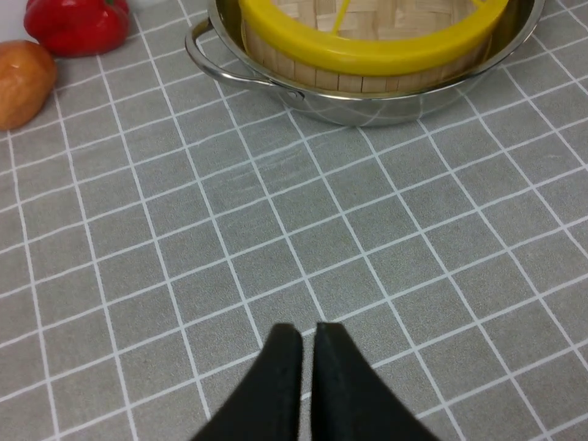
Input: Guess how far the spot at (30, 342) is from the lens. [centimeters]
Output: Maybe 38.8 cm.
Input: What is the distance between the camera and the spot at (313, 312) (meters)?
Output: About 0.385 m.
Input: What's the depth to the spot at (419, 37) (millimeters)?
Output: Estimated at 395 mm.
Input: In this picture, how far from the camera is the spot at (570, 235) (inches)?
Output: 15.9 in, roughly.
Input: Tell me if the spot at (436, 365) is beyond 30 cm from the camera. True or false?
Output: true
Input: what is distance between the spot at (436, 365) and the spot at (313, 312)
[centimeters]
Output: My estimate is 8.9 cm.
